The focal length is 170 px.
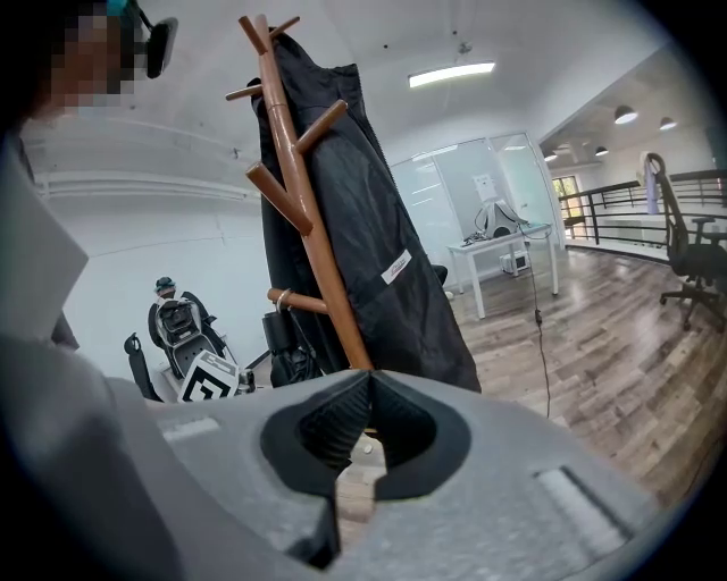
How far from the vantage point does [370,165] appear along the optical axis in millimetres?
208

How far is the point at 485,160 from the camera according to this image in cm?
227.1

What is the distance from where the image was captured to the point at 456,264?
8.731 ft

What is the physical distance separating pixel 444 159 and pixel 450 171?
10.26 inches

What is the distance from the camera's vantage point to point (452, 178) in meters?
2.545

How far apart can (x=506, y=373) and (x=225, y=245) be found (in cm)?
394.9

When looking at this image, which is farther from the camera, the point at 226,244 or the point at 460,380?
the point at 226,244

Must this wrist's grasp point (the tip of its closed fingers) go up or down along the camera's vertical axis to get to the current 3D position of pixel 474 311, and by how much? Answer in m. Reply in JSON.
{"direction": "down", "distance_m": 0.228}

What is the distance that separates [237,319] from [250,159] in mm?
2951

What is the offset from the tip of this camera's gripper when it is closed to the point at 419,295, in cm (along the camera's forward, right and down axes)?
(11.3, 7.8, -4.3)

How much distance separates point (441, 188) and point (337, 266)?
3.296 metres

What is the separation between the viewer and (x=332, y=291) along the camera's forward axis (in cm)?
21.3

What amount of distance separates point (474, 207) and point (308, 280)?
10.967 feet

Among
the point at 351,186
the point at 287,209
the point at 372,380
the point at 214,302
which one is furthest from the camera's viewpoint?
the point at 214,302

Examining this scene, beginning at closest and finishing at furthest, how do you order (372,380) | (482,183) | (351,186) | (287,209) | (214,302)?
(372,380)
(287,209)
(351,186)
(214,302)
(482,183)

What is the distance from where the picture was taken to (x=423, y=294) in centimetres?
22.2

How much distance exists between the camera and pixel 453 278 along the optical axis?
9.350ft

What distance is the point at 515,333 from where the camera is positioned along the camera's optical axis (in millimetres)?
1215

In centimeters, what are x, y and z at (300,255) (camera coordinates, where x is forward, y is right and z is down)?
(26.7, -10.6, -5.3)

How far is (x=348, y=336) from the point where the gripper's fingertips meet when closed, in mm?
119

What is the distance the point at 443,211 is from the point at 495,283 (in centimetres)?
150.4

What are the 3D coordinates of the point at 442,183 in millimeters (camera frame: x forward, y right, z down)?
(2619, 1352, -1862)

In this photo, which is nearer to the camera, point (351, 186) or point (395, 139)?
point (351, 186)

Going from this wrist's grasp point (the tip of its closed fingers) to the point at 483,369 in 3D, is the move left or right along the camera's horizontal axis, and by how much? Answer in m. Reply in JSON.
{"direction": "right", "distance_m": 0.862}

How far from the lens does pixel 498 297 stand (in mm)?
1915

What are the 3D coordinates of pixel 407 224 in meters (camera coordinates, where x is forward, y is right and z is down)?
(0.226, 0.057, -0.089)

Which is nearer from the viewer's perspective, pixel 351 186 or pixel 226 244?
pixel 351 186
